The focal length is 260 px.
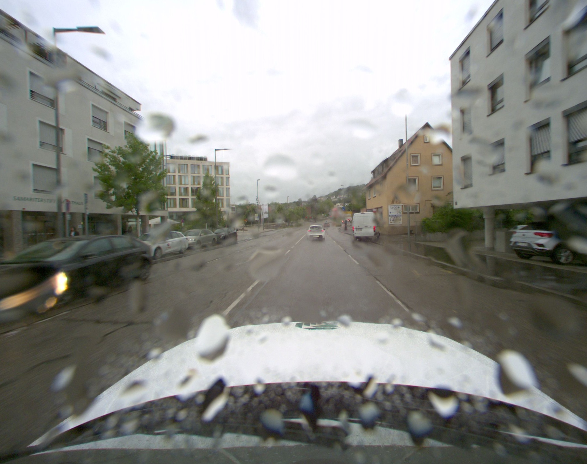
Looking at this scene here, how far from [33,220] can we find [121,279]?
18.1 m

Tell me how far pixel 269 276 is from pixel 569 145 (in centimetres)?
1065

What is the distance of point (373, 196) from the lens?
118 ft

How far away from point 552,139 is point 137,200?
24701 millimetres

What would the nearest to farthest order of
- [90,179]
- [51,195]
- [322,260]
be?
[322,260]
[51,195]
[90,179]

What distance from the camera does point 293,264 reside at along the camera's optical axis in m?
9.91

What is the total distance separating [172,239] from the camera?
1580cm

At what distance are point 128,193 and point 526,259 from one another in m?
24.9

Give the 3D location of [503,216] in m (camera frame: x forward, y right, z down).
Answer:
(25.01, 21.46, -1.51)

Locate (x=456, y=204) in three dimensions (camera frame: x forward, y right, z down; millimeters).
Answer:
(14826, 9777, -1610)

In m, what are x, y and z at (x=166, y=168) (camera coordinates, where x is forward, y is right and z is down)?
(23.53, -10.94, -5.45)

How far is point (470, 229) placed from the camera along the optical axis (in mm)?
22369

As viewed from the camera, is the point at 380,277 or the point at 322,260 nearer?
the point at 380,277

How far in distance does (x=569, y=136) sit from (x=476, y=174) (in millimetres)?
4978

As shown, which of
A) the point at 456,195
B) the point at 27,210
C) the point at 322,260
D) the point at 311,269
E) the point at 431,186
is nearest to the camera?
the point at 311,269

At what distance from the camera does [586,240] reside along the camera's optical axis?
816cm

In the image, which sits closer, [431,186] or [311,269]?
[311,269]

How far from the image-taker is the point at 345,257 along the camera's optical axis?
11.3m

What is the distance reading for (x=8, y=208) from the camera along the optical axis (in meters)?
17.1

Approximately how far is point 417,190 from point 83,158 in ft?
104

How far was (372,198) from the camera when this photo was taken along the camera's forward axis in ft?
123

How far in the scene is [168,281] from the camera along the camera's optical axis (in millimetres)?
8017

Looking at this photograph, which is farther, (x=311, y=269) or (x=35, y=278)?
(x=311, y=269)
